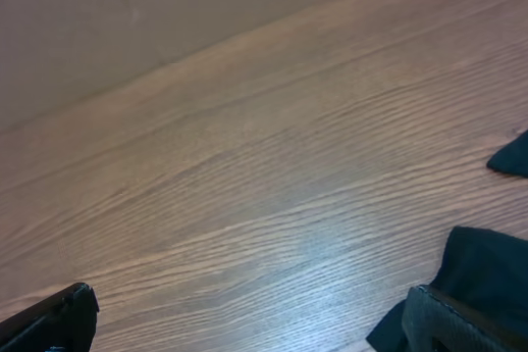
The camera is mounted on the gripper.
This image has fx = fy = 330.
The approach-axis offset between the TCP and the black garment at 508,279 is 0.172 m.
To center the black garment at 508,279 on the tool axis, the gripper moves 0.242 m to the right and 0.142 m down.
